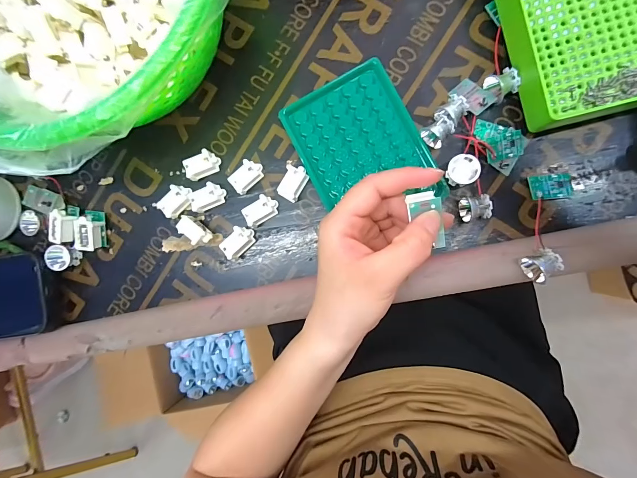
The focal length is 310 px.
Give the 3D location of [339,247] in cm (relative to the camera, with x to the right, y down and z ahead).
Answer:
(1.3, 0.5, 19.4)

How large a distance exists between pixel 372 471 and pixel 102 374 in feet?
3.61

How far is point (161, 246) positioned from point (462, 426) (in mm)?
314

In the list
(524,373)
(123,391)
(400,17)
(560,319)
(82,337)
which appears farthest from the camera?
(123,391)

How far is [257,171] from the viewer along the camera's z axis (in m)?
0.27

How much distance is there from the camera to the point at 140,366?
106.0 centimetres

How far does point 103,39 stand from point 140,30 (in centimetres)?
3.5

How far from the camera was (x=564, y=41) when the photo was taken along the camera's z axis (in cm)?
22.5

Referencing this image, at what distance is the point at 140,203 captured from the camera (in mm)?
292

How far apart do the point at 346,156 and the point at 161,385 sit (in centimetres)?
94.2

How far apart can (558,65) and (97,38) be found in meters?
0.35

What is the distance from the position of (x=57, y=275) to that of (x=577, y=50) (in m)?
0.47

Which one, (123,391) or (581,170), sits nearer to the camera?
(581,170)

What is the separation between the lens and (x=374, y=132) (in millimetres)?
257

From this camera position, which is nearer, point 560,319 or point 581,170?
point 581,170

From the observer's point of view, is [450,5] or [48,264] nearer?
[450,5]

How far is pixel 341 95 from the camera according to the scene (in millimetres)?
262

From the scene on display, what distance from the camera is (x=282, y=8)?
273 mm

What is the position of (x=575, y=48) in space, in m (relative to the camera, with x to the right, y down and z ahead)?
(0.191, -0.142, 0.224)

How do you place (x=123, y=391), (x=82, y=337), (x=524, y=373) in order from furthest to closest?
(x=123, y=391) → (x=524, y=373) → (x=82, y=337)

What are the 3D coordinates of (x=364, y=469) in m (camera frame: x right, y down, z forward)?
(0.036, 0.176, 0.238)

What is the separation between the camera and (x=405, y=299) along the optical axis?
0.24 meters

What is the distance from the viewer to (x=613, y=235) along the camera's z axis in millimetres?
227
